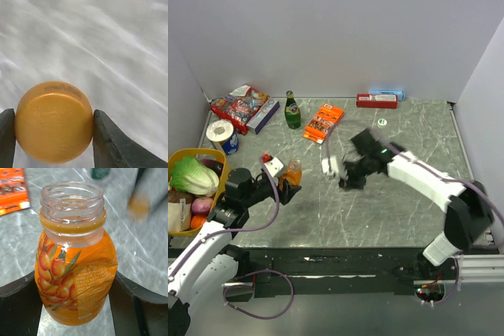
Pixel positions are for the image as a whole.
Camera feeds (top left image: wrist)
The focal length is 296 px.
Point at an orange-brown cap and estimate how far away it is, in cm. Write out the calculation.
Location: (53, 121)
Endpoints: (54, 81), (54, 163)
Size in pixels = 163 − 81 = 82 px
Physical size ≈ 4.1 cm
Distance from the camera = focal length × physical size ÷ size in pixels = 296 × 4.1 ÷ 82 = 14.8 cm
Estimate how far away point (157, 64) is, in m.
0.25
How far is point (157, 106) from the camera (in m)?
0.26
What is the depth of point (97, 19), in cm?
23.0
